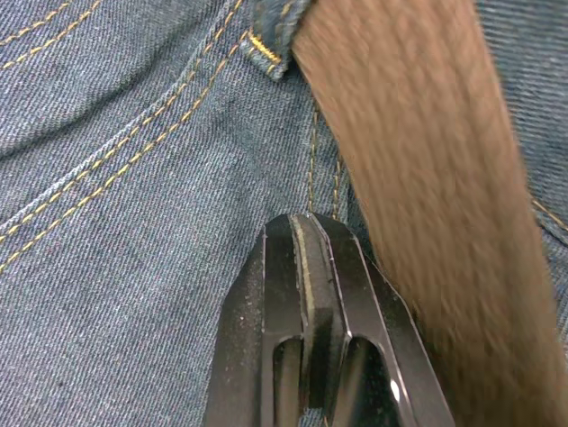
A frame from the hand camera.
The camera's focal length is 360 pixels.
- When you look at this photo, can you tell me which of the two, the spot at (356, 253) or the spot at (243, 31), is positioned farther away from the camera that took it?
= spot at (243, 31)
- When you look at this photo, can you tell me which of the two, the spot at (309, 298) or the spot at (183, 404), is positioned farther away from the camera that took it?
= spot at (183, 404)
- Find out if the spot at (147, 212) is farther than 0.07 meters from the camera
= Yep.
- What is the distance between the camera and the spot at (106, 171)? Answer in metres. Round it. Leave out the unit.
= 0.09
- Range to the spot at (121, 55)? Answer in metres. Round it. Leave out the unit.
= 0.09
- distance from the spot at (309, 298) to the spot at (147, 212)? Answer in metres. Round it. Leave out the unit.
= 0.05
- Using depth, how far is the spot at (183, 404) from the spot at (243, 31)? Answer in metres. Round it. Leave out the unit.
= 0.10
